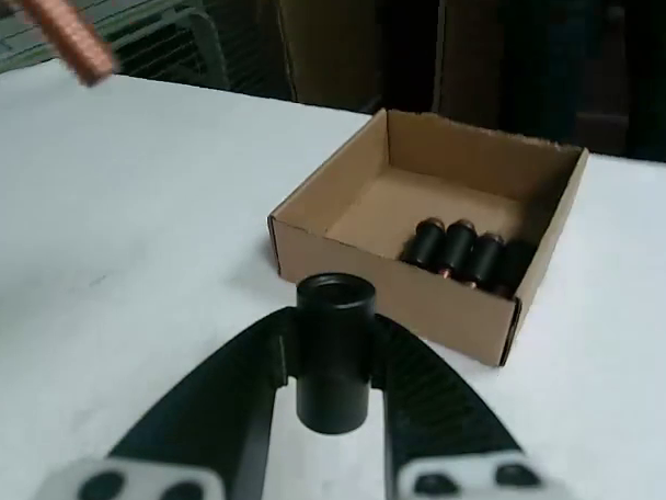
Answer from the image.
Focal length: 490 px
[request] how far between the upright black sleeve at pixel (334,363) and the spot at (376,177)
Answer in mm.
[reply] About 286 mm apart.
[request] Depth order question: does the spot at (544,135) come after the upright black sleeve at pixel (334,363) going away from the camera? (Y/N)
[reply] Y
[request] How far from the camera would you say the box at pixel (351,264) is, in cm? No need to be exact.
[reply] Around 28 cm.
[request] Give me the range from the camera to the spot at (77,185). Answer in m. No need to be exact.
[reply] Maybe 0.44 m.
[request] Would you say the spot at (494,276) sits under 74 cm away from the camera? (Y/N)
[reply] Y
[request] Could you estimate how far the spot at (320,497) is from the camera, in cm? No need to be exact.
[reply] It's roughly 22 cm from the lens.
